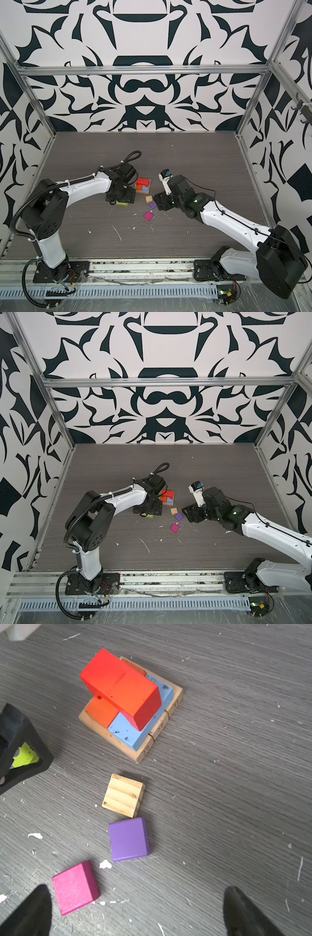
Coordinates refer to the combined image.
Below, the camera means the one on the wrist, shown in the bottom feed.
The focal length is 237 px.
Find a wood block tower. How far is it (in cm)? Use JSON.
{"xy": [128, 703], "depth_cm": 17.5}
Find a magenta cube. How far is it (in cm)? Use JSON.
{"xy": [75, 888], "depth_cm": 19.4}
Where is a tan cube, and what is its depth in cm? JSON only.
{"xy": [123, 795], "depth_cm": 20.6}
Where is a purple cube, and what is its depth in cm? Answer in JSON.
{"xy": [128, 839], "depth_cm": 19.5}
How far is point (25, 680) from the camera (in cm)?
28.1
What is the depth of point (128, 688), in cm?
17.8
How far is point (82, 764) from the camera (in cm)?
23.7
